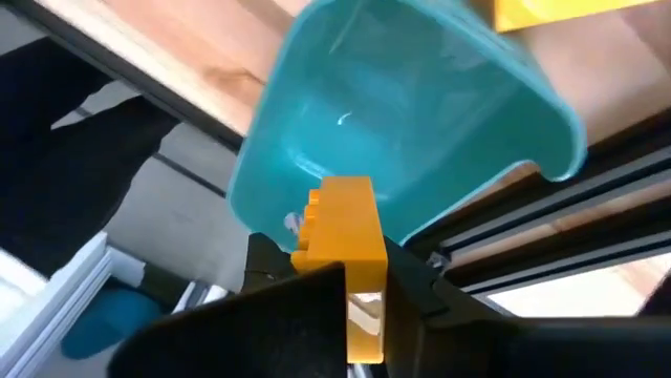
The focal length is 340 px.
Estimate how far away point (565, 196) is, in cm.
17.9
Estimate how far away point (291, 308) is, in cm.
5.6
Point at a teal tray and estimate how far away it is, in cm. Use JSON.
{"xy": [419, 105], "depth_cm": 17.2}
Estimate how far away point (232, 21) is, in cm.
17.1
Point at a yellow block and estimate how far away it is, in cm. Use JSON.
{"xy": [341, 236], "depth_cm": 9.7}
